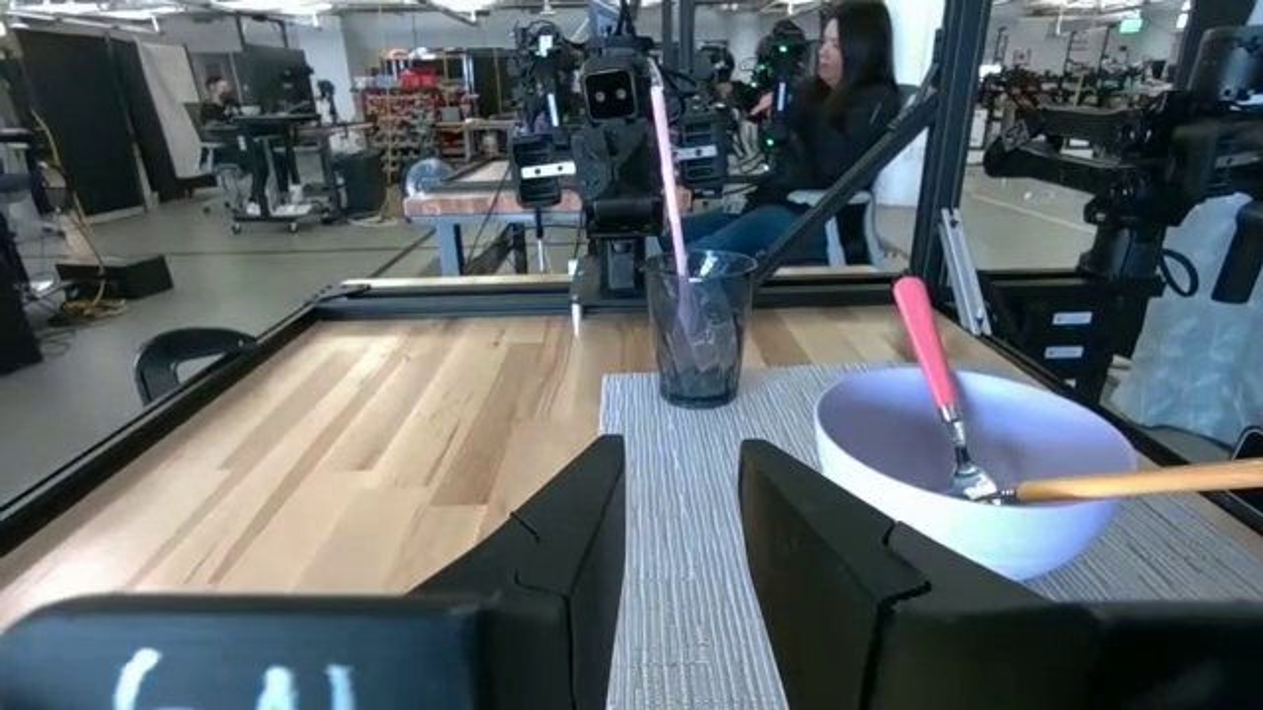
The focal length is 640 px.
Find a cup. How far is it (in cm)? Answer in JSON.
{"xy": [699, 304], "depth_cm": 48.4}
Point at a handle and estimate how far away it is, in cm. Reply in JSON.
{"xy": [910, 288], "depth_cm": 41.5}
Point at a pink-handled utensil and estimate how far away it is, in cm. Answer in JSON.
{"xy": [971, 474], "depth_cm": 35.0}
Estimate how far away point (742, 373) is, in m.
0.588
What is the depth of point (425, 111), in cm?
469.2
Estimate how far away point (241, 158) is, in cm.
453.5
